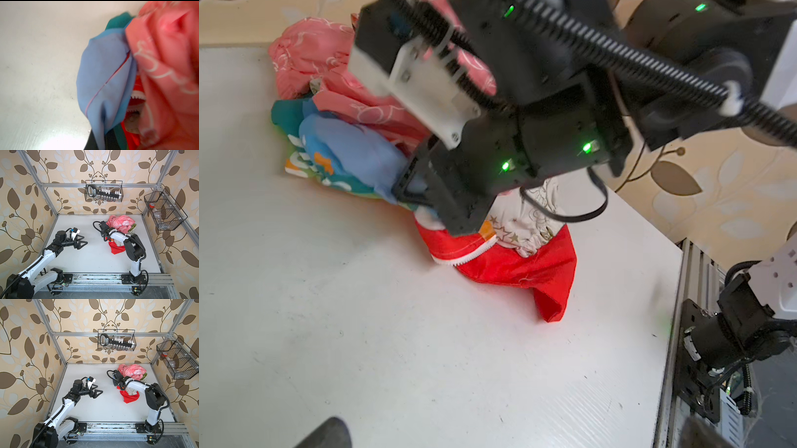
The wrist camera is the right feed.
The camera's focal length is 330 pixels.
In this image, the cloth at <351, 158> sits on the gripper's left.
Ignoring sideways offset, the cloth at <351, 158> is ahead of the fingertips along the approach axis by 268 millimetres.
